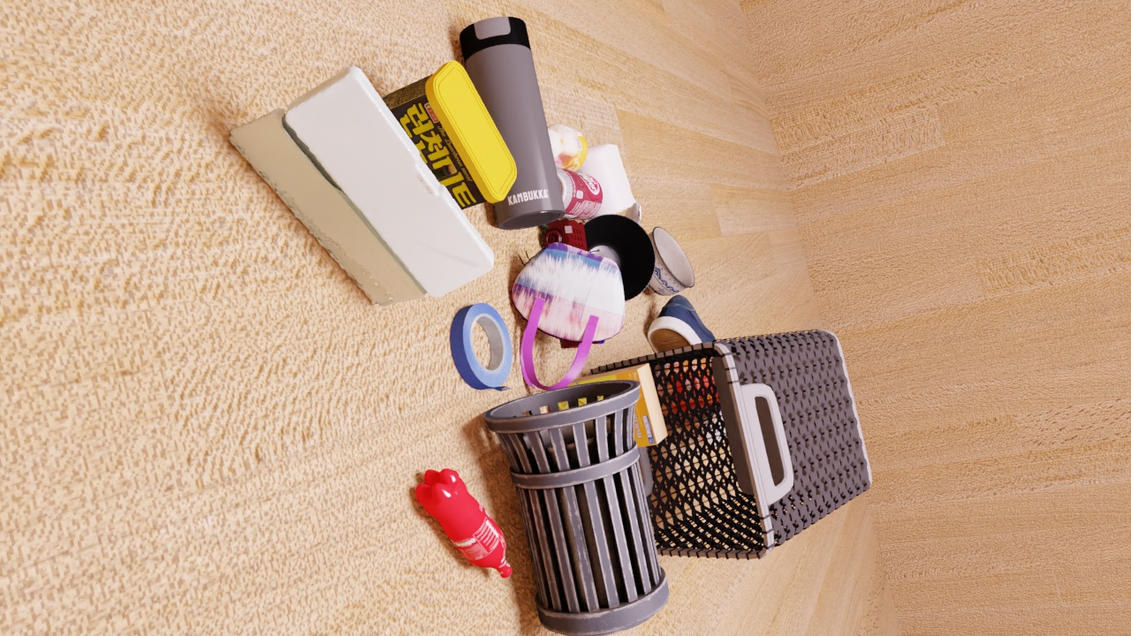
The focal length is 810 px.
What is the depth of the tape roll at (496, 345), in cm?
86.4
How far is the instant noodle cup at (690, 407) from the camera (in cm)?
129.7
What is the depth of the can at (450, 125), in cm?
79.4
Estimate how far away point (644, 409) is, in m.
0.944
